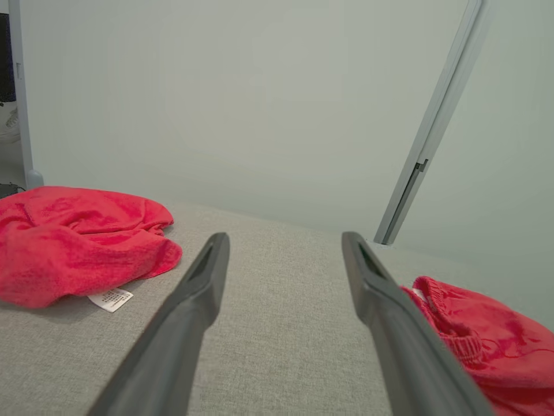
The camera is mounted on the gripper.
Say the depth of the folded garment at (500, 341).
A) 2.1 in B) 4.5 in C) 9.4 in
C
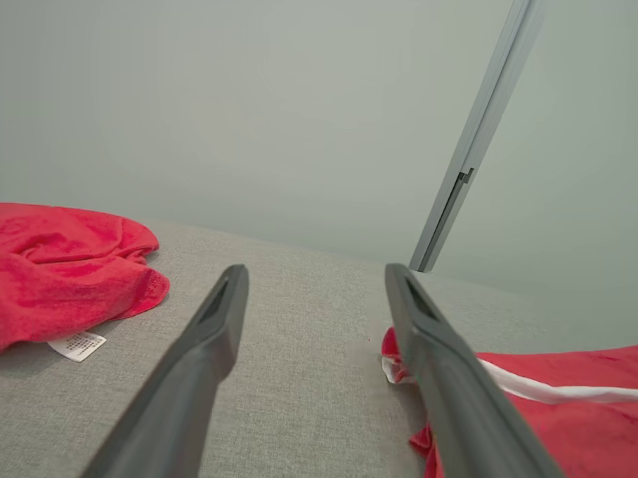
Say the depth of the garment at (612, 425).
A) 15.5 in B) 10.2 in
B
